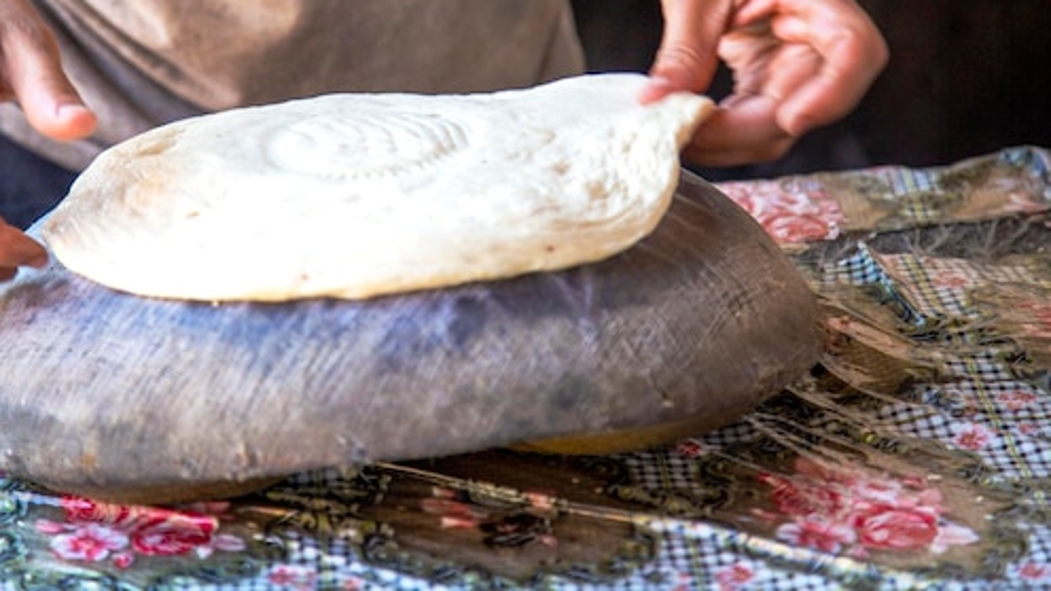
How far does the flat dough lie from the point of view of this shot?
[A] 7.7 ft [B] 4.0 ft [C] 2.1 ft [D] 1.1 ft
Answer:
[B] 4.0 ft
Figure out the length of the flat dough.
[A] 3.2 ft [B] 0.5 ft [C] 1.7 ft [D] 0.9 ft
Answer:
[D] 0.9 ft
